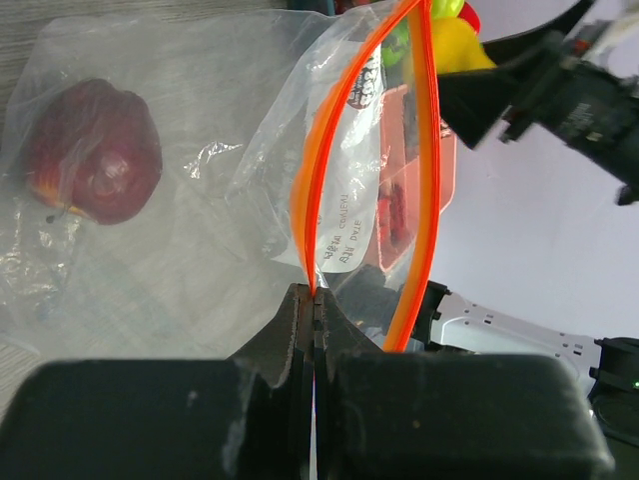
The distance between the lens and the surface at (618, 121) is 28.5cm.
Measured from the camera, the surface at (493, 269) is 82.9cm away.
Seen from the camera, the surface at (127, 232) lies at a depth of 31.7cm.
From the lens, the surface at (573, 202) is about 67.9cm away.
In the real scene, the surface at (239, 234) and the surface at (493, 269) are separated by 61.5cm, point to point.
